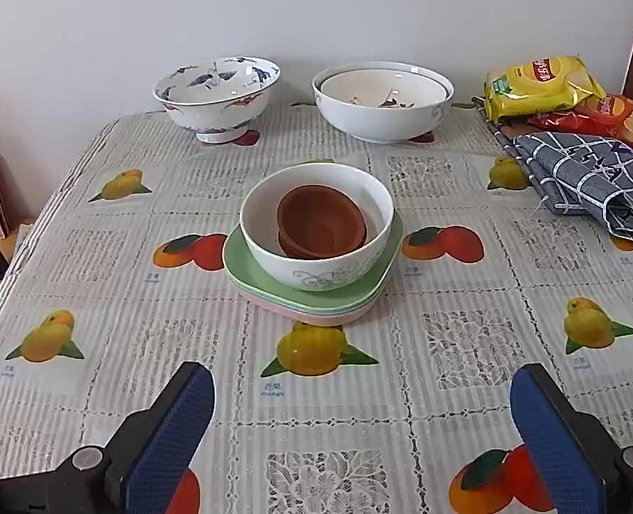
- Can you tell how far point (11, 397) is from the camera (centimetres)? Just the number.
= 29.5
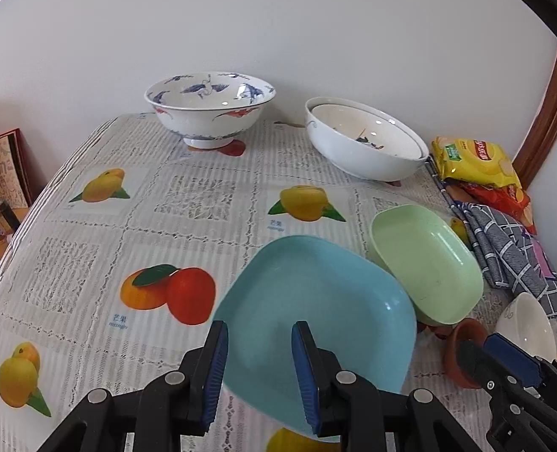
- Can you tell how far point (338, 177) is from the camera (centimetres)? Just the number.
= 35.2
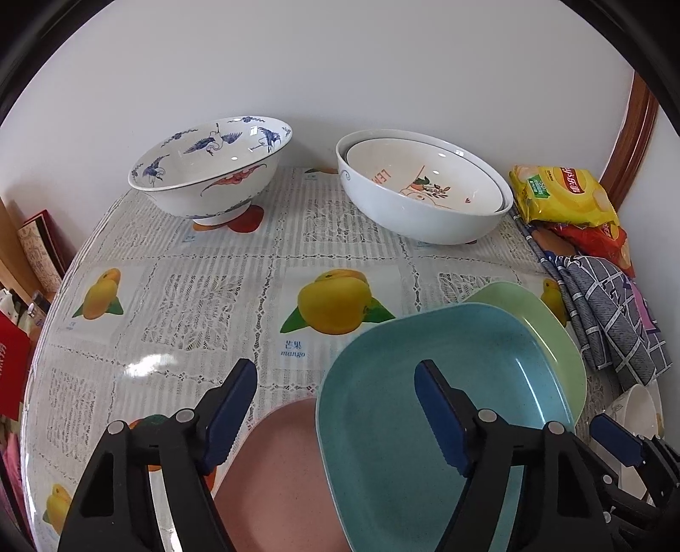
- Can you tell how far point (246, 113) is from the camera (centimetres)? Just the number.
= 27.6
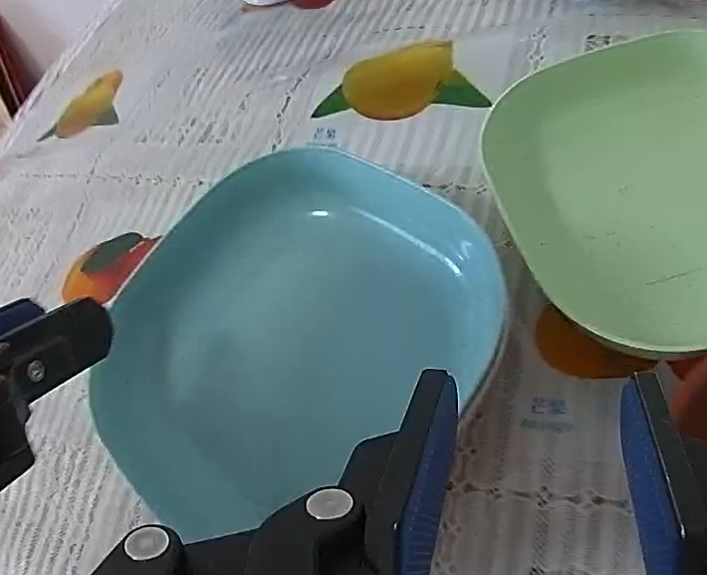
- Can you tell how far point (167, 98) is from the camera (centimetres)? Just the number.
= 36.8
